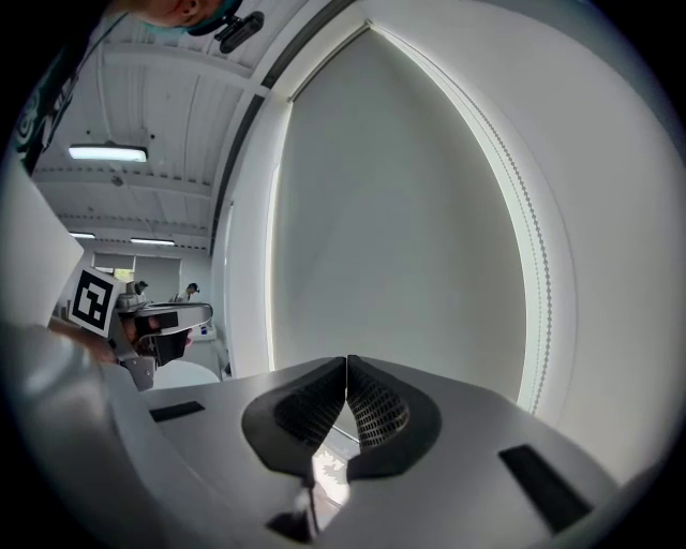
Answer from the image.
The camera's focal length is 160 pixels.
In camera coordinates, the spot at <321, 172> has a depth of 47.2 cm.
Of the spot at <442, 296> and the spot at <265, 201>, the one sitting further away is the spot at <265, 201>.
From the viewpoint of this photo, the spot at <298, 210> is 55.1 cm away.
